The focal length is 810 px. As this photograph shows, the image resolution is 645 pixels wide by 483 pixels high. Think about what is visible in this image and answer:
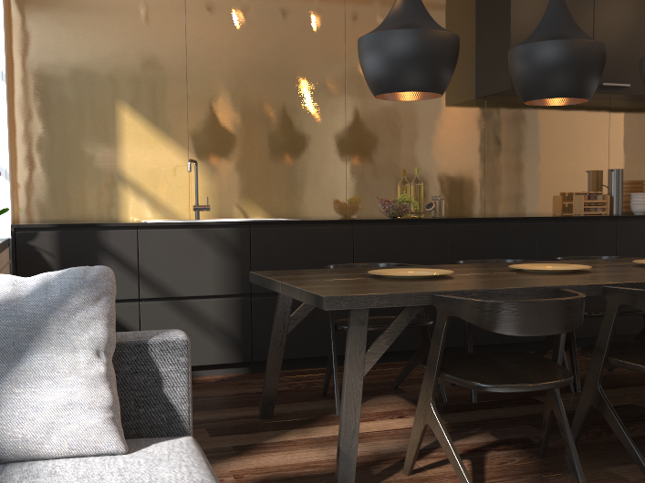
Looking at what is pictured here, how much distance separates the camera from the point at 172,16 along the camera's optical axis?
5.14 meters

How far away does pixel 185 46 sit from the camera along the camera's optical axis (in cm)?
518

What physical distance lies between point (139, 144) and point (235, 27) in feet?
3.24

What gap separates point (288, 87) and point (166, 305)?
69.5 inches

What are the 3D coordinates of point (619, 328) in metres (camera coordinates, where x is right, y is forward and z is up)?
(2.02, 5.45, -0.59)

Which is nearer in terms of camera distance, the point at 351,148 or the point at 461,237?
the point at 461,237

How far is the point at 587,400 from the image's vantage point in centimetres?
301

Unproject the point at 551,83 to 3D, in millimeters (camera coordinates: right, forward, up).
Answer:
(948, 3344, 654)

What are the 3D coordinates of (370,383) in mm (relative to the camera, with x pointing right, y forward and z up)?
(265, 4389, -776)

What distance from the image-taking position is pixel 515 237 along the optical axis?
516cm

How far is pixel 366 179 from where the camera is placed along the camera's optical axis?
5584mm

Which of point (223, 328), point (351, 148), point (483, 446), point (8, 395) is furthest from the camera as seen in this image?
point (351, 148)

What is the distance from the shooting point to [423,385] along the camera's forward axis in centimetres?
277

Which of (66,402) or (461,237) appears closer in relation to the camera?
(66,402)

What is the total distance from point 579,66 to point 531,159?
2720 mm

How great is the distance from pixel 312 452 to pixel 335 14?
10.8ft

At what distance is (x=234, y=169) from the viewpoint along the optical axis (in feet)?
17.4

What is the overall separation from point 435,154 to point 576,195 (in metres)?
1.14

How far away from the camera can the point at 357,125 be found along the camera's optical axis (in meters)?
5.55

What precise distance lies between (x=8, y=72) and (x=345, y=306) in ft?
10.5

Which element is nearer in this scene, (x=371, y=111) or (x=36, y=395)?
(x=36, y=395)

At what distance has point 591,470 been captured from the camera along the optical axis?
114 inches

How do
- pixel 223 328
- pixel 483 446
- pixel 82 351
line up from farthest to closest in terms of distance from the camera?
pixel 223 328, pixel 483 446, pixel 82 351
